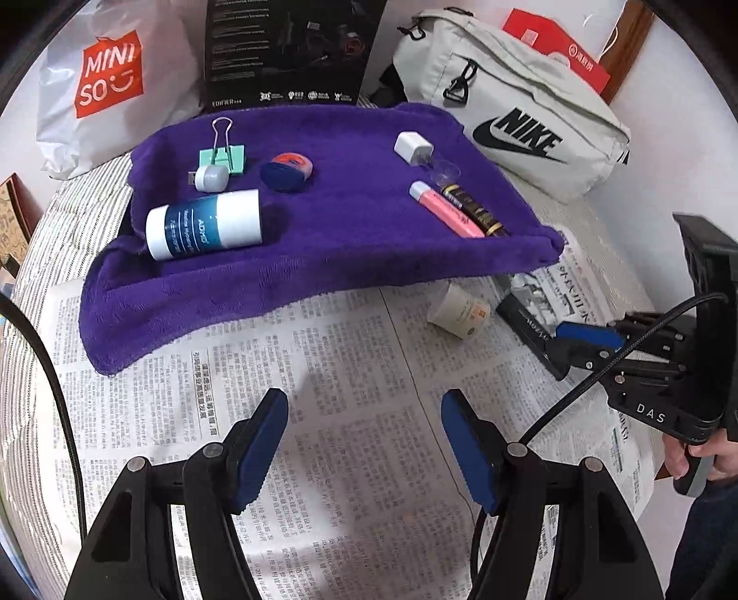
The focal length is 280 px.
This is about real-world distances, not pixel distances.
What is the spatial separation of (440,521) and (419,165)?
12.05 inches

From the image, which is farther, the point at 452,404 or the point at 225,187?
the point at 225,187

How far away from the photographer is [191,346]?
142mm

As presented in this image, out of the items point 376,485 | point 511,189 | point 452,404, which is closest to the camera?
point 452,404

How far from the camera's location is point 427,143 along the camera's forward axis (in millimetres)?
243

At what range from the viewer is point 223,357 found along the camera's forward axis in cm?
14.4

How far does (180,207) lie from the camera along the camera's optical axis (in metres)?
0.135

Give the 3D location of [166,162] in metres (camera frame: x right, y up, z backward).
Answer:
(-0.176, 0.141, -0.176)

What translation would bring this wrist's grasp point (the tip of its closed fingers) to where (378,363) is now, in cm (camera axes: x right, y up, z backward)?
(0.8, 1.0, -3.2)

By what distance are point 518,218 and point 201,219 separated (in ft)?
0.853

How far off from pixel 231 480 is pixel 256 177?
0.741 feet

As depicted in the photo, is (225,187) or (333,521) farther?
(225,187)

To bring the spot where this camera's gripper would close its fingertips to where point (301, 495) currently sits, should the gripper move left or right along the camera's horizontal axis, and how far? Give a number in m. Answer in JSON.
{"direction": "left", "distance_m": 0.031}

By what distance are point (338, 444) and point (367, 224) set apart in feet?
0.502

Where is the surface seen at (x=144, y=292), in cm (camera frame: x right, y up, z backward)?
(-11.3, 1.5, -11.3)

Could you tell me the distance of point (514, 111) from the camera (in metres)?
0.245

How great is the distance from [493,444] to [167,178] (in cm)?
27.9

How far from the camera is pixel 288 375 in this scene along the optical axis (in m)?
0.149

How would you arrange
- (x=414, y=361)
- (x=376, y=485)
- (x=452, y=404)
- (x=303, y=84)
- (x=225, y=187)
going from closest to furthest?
(x=452, y=404) < (x=376, y=485) < (x=414, y=361) < (x=225, y=187) < (x=303, y=84)

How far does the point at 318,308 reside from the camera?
0.171 m

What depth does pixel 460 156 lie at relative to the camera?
0.271 meters

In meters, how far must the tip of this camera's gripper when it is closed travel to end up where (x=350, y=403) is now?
0.022

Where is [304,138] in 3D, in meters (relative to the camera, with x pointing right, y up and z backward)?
(-0.062, 0.187, -0.242)

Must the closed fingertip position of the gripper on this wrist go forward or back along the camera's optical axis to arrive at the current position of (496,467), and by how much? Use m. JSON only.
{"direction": "back", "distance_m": 0.064}

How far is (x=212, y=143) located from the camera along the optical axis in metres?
0.207

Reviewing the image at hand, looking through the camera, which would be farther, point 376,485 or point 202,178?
point 202,178

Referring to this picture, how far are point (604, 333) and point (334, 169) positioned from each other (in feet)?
0.860
